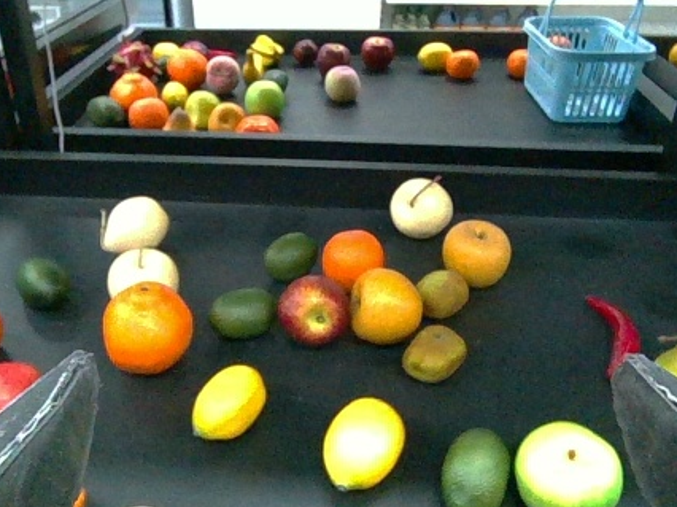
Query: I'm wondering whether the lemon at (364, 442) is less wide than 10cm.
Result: yes
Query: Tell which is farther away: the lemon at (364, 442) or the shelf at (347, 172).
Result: shelf
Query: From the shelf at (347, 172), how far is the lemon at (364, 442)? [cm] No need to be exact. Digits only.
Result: 51
